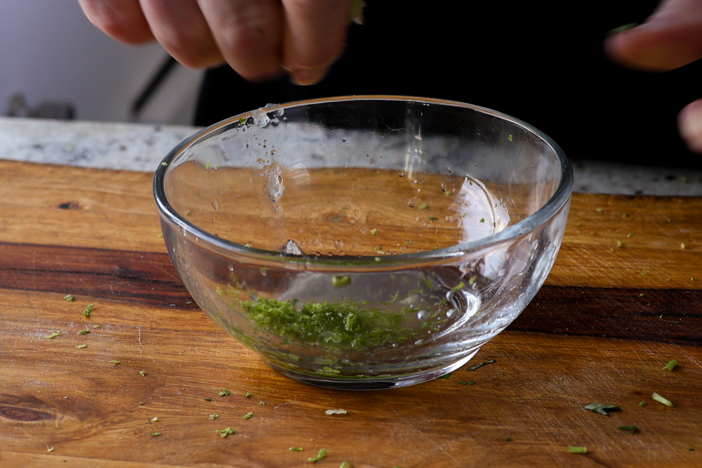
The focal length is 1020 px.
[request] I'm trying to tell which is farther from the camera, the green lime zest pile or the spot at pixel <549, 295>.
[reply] The spot at pixel <549, 295> is further.
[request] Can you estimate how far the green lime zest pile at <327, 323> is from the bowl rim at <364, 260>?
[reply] Roughly 1.7 in.
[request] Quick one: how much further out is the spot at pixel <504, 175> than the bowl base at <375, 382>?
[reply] It's 2.3 in deeper.
